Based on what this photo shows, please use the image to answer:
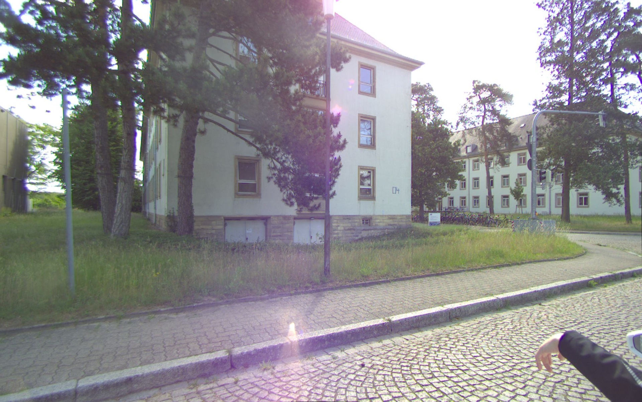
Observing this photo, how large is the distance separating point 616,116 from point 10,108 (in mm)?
105976

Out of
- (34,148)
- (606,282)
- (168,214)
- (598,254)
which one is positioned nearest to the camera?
(606,282)

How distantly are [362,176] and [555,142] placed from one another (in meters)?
17.3

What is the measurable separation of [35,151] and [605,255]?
8491 cm

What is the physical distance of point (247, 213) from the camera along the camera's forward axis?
1868cm

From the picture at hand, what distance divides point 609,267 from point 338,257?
6746 mm

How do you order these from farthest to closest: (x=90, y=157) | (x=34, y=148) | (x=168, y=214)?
(x=34, y=148) → (x=168, y=214) → (x=90, y=157)

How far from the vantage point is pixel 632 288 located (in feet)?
21.3

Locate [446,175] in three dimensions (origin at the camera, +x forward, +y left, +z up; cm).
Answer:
(3869, -1450, 320)

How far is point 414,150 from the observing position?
118ft

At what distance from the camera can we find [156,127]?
22995 mm

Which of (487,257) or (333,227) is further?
(333,227)

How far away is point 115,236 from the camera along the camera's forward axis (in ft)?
32.9

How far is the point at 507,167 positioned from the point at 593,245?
2002 inches

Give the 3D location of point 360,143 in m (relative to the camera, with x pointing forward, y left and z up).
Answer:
(22.62, -2.53, 3.94)

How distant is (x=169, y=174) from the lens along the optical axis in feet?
54.7

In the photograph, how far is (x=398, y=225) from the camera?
24.3 m

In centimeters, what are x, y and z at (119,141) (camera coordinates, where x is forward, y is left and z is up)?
(1124, 695, 203)

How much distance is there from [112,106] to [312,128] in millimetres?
5050

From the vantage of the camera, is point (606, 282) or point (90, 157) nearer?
point (606, 282)

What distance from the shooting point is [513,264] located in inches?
324

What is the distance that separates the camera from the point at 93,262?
611cm

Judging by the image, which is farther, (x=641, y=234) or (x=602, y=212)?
(x=602, y=212)
